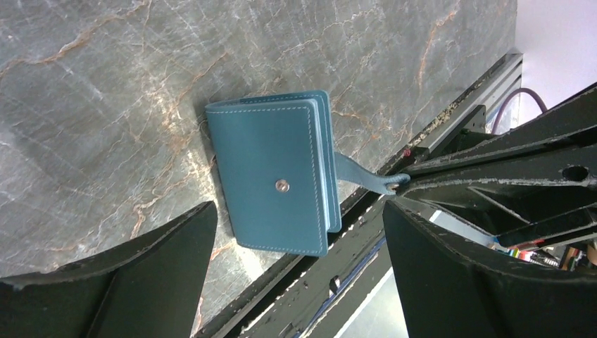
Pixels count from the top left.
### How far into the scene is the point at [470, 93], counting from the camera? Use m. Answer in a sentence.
It's about 0.477 meters away.

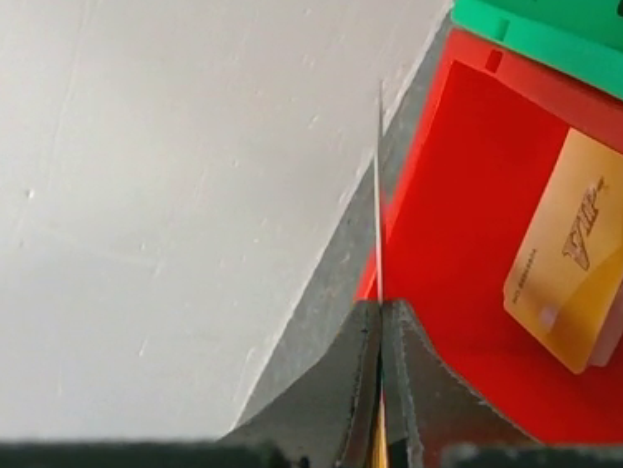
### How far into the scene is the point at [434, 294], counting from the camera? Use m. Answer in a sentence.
It's about 0.287 meters away.

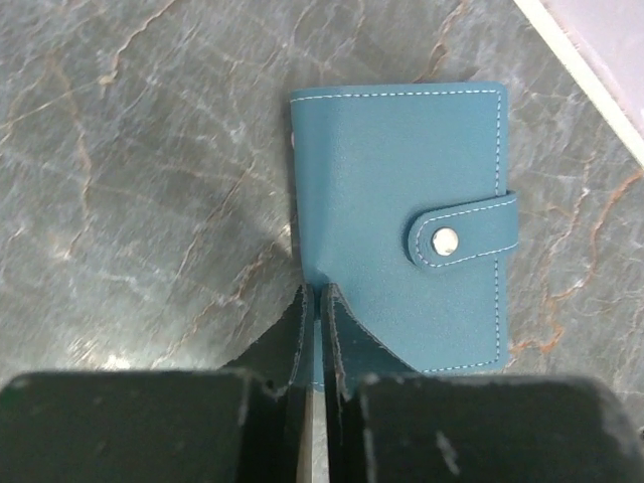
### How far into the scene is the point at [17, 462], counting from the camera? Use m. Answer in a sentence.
It's about 0.030 meters away.

